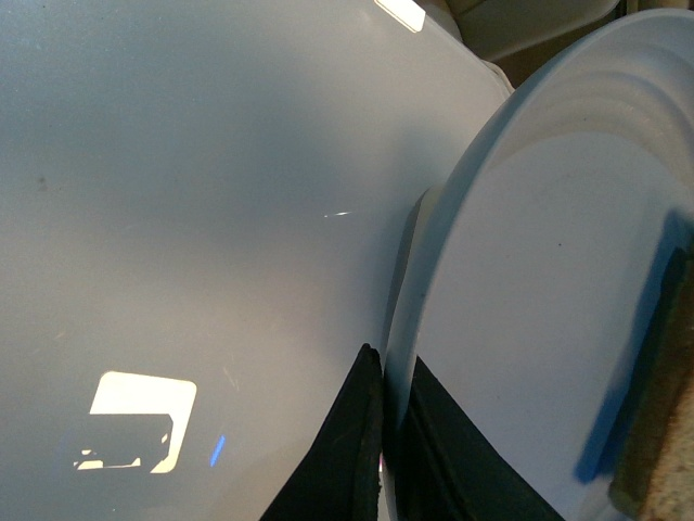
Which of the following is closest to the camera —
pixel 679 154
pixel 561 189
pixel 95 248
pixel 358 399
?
pixel 358 399

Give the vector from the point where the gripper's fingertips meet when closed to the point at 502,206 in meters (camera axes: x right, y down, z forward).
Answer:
(0.034, -0.038, 0.018)

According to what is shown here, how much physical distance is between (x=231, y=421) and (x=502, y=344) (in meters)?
0.30

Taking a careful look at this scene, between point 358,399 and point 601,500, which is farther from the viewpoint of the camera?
point 601,500

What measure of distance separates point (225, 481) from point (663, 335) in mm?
339

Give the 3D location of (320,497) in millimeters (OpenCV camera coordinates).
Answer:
(-4, 32, 60)

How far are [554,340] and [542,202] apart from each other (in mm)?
45

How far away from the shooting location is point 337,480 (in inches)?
2.49

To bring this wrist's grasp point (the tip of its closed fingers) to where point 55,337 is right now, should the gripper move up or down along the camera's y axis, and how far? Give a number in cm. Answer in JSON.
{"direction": "down", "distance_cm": 2.8}

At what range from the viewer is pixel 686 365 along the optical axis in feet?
0.50

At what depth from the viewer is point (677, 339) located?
159 mm

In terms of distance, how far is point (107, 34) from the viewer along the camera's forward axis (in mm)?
326

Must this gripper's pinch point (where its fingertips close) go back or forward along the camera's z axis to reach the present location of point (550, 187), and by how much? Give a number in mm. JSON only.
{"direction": "forward", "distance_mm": 28}

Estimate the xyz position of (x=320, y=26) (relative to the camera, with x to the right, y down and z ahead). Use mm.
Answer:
(-27, -245, 439)

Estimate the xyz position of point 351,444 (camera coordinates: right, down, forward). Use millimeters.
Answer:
(1, 29, 70)

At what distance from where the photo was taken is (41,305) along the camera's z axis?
0.967ft

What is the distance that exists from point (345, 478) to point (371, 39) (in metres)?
0.50

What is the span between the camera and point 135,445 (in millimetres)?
325

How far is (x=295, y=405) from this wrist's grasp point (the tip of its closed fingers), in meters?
0.33

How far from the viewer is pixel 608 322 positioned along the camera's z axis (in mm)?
154

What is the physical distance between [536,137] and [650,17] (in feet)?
0.12

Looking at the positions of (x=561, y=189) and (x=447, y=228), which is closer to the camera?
(x=447, y=228)

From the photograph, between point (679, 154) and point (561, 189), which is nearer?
point (561, 189)

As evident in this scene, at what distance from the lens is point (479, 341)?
0.12m

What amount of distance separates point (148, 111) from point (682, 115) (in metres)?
0.34

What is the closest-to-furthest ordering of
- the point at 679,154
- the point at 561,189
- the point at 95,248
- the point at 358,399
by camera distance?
the point at 358,399, the point at 561,189, the point at 679,154, the point at 95,248

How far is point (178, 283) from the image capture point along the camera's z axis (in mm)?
349
